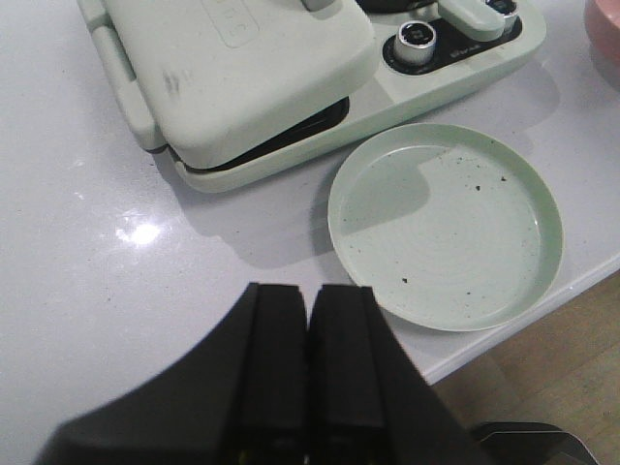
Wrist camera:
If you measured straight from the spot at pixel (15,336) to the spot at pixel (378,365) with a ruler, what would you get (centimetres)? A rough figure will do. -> around 36 centimetres
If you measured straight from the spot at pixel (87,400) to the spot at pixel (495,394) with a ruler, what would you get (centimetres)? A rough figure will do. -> around 95 centimetres
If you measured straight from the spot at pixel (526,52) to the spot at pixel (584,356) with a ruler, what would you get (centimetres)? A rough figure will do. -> around 93 centimetres
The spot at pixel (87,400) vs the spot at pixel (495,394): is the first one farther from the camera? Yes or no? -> no
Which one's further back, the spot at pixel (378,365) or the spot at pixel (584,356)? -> the spot at pixel (584,356)
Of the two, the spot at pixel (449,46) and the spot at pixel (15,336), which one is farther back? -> the spot at pixel (449,46)
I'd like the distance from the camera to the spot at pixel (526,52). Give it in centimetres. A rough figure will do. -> around 42 centimetres
